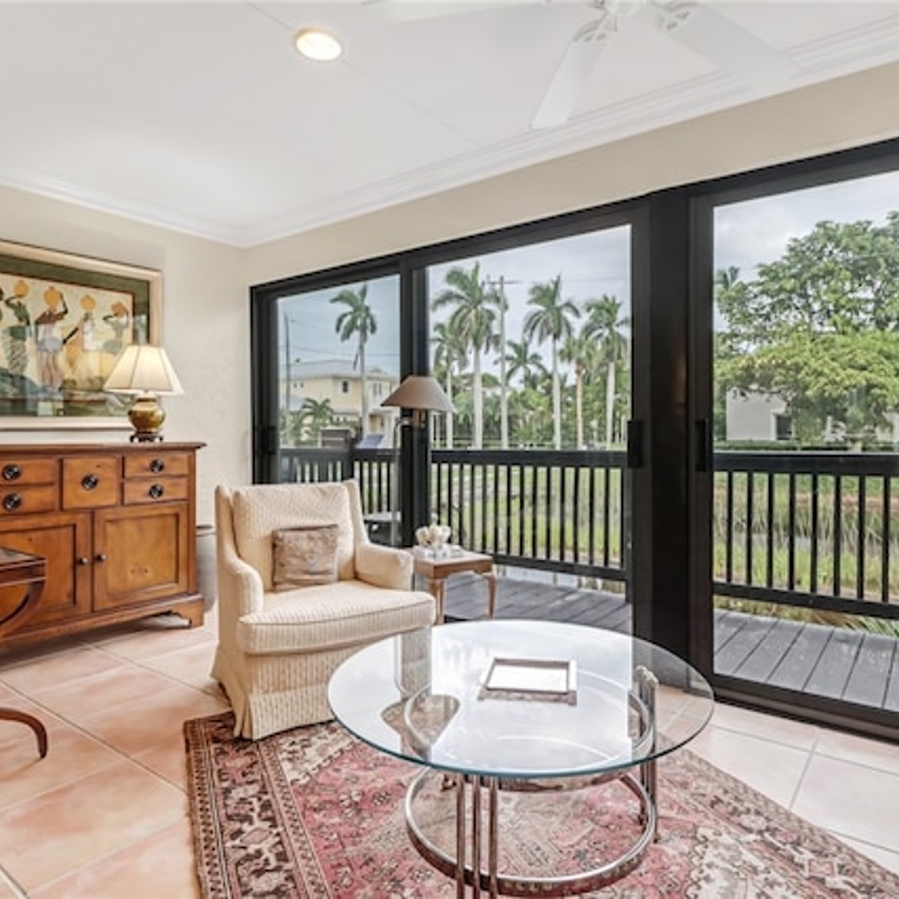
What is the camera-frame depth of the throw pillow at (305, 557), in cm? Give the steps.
Edge pixels: (271, 557), (338, 557)
True size across the line of sight ≈ 28.7 cm
Size in pixels = 338 − 271 = 67 px
Focal length ≈ 650 px
Distance = focal length × true size ÷ size in pixels = 650 × 28.7 ÷ 67 = 278.4 cm
